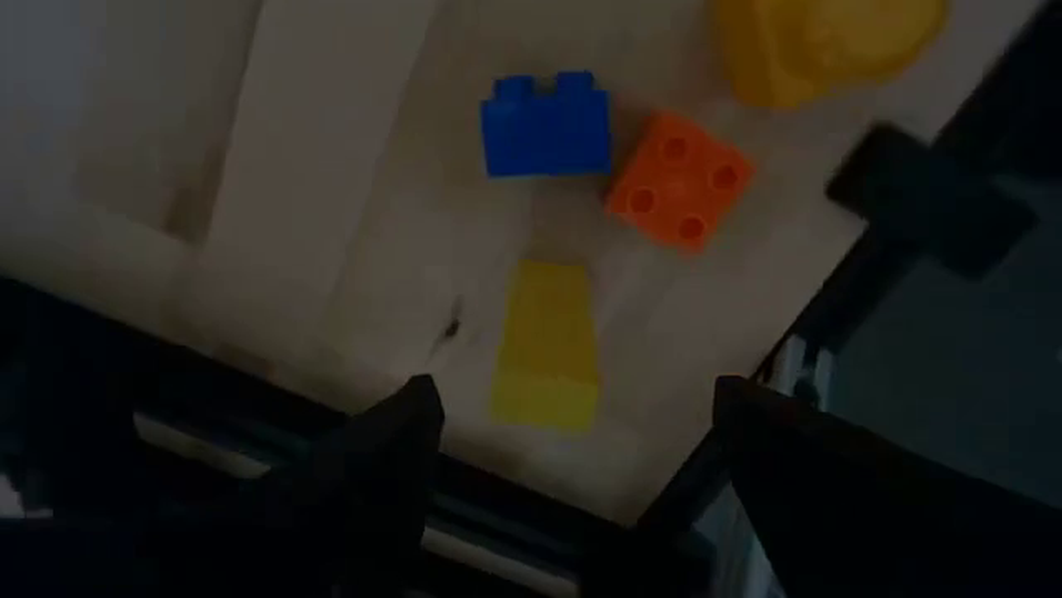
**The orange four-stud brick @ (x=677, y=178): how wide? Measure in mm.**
about 31mm

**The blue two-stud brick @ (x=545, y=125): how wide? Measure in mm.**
about 20mm

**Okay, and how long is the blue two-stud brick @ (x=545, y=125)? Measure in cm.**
about 3.1cm

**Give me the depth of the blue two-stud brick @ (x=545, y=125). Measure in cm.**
about 13.2cm

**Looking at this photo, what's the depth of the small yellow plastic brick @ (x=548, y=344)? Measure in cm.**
about 13.3cm

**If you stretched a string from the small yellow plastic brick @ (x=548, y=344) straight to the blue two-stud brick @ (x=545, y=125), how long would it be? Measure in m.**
about 0.054m

